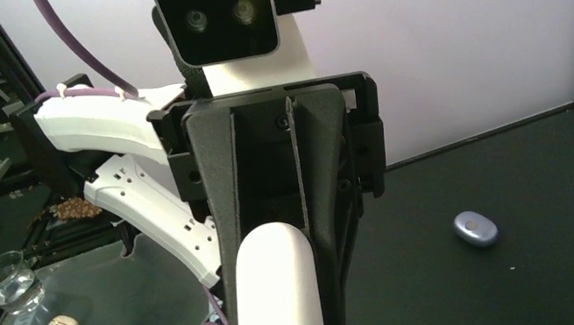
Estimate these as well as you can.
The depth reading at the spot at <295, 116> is 0.14 m.
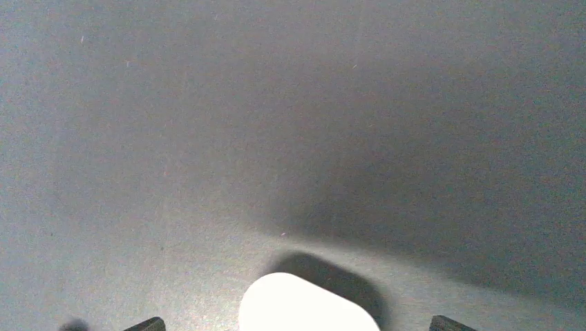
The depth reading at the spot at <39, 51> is 0.24 m.
